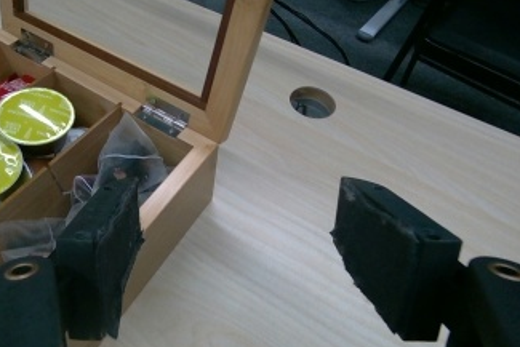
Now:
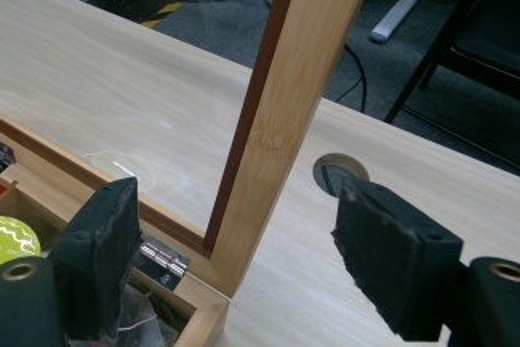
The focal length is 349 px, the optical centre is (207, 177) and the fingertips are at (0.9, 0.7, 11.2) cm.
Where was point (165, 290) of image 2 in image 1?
[169, 137]
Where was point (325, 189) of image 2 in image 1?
[299, 112]
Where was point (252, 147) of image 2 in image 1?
[238, 4]
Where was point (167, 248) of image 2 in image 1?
[173, 108]
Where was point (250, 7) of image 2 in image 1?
out of view
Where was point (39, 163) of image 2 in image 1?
[74, 53]
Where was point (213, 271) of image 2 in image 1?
[207, 119]
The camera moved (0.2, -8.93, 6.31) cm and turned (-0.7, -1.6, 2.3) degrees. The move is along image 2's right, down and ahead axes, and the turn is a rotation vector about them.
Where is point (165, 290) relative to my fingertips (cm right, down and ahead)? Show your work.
Match in image 1: (169, 137)
Lens distortion: small
With the camera's turn undone = (169, 137) rotated by (0.7, 1.6, -2.3) degrees = (177, 134)
Disparity in y = 134 - 290 = -156 px
Pixels from centre = 134 - 177 = -43 px
Depth = (focal length * move down - pixels from centre * move ahead) / disparity = (349 * (-8.93) - (-43) * 6.31) / (-156) = (-3116.57 - (-271.33)) / (-156) = -2845.24 / (-156) = 18.2 cm
Right of the camera = (x - centre x) * depth / focal length = (165 - 207) * 18.2 / 349 = -2.2 cm
Down from the camera = (y - centre y) * depth / focal length = (290 - 177) * 18.2 / 349 = 5.9 cm
From the fingertips = (right, down, depth) - fingertips = (-2.2, 5.9, 18.2) - (0.9, 0.7, 11.2) = (-3.1, 5.2, 7.0) cm
Is that point where the fingertips would close? no
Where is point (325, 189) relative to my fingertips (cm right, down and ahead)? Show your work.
Match in image 1: (299, 112)
Lens distortion: small
With the camera's turn undone = (299, 112) rotated by (0.7, 1.6, -2.3) degrees = (307, 103)
Disparity in y = 103 - 189 = -86 px
Pixels from centre = 103 - 177 = -74 px
Depth = (focal length * move down - pixels from centre * move ahead) / disparity = (349 * (-8.93) - (-74) * 6.31) / (-86) = (-3116.57 - (-466.94)) / (-86) = -2649.63 / (-86) = 30.8 cm
Right of the camera = (x - centre x) * depth / focal length = (325 - 207) * 30.8 / 349 = 10.4 cm
Down from the camera = (y - centre y) * depth / focal length = (189 - 177) * 30.8 / 349 = 1.1 cm
From the fingertips = (right, down, depth) - fingertips = (10.4, 1.1, 30.8) - (0.9, 0.7, 11.2) = (9.5, 0.4, 19.6) cm
Is that point where the fingertips would close? no
